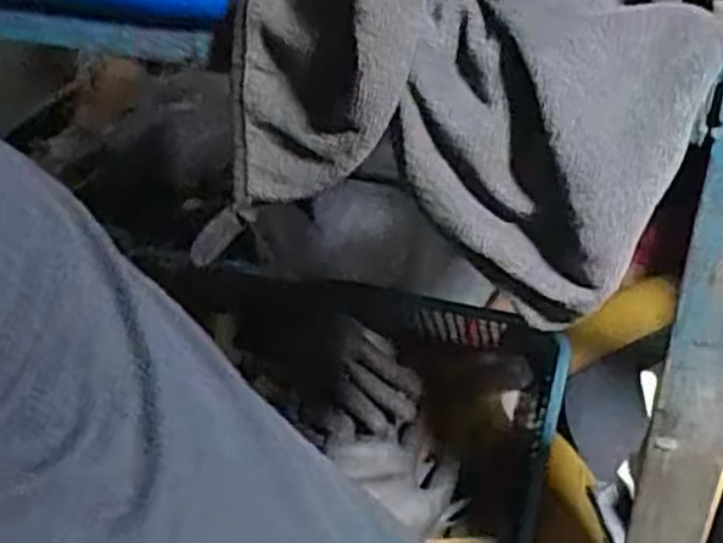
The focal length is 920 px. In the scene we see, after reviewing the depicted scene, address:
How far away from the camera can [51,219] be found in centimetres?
24.0

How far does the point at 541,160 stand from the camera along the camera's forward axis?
1.251 ft

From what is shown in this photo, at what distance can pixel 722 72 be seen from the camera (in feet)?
1.232

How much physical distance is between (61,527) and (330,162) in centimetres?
23.8

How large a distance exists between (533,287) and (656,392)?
119 millimetres

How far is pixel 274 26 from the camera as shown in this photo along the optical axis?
41.3 centimetres

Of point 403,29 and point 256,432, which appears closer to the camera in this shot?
point 256,432

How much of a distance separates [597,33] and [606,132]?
0.133 ft

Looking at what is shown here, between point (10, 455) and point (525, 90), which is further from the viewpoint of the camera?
point (525, 90)

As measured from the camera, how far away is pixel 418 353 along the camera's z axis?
0.899 meters

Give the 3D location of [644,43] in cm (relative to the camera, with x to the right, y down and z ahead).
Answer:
(11.6, -9.4, 36.5)

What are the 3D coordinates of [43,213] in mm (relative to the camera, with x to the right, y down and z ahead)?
(-80, -15, 238)

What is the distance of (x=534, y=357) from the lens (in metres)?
0.848

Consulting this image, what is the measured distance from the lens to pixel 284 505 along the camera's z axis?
0.256 m

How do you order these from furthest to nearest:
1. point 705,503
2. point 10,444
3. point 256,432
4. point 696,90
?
point 705,503, point 696,90, point 256,432, point 10,444

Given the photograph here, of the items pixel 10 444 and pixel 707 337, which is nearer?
pixel 10 444

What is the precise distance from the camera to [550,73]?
36.5 centimetres

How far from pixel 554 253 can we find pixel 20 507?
0.852ft

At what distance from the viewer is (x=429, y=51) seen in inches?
15.26

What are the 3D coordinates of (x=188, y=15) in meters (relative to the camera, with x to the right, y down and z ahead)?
(-0.084, -0.124, 0.449)

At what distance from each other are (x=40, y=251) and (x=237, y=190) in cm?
23.8

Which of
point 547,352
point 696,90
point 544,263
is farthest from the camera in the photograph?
point 547,352

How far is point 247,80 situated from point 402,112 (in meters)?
0.083
